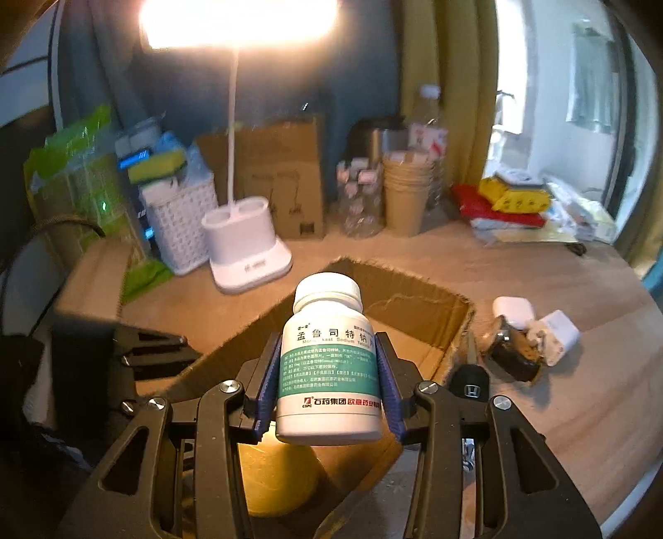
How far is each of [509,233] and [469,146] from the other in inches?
6.84

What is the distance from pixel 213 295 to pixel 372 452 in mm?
247

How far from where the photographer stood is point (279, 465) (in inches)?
3.86

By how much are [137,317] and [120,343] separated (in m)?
0.166

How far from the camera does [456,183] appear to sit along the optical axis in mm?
431

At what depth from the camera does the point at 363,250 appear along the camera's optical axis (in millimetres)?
350

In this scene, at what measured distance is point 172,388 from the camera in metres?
0.131

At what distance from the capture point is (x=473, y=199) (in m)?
0.381

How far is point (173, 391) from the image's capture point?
5.18 inches

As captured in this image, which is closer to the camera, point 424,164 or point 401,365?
point 401,365

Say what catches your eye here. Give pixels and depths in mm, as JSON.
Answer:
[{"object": "white medicine bottle", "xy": [329, 361], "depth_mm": 88}, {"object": "car key", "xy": [470, 384], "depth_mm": 170}, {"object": "open cardboard box", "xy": [418, 303], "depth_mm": 205}]

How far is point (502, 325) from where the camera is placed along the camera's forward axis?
182 millimetres

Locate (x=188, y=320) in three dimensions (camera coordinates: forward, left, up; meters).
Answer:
(0.261, 0.162, -0.057)

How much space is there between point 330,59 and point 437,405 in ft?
1.390

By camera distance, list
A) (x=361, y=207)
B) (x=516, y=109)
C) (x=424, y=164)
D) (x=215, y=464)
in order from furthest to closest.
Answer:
1. (x=516, y=109)
2. (x=361, y=207)
3. (x=424, y=164)
4. (x=215, y=464)

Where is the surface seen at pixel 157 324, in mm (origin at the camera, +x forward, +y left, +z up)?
(256, 206, -65)

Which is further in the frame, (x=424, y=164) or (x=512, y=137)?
(x=512, y=137)

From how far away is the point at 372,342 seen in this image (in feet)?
0.339
